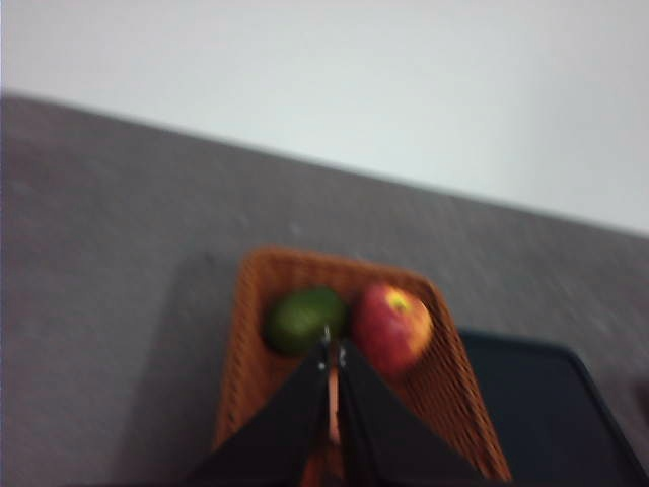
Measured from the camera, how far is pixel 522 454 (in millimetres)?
408

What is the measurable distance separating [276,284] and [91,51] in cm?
44.9

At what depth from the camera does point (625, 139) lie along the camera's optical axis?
2.539 ft

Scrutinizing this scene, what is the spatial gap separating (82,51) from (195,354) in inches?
18.83

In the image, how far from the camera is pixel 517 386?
473mm

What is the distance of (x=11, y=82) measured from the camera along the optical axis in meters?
0.64

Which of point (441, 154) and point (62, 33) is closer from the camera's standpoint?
point (62, 33)

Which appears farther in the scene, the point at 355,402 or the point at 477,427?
the point at 477,427

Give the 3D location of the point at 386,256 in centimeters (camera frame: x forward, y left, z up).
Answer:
(59.2, -6.3, -1.7)

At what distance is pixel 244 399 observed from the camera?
12.31 inches

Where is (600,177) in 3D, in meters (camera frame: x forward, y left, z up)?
(0.817, -0.464, 0.116)

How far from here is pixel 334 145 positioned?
738 millimetres

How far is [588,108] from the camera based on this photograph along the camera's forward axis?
0.73 m

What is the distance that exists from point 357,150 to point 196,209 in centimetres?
30.1

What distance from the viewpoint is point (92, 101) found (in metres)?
0.67

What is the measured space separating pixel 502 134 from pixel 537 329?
339 millimetres

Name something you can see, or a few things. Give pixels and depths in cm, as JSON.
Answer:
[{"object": "basket", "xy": [266, 289], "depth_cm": 42.3}, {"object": "apple", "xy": [392, 327], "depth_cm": 38.0}]

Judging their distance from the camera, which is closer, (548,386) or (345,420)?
(345,420)
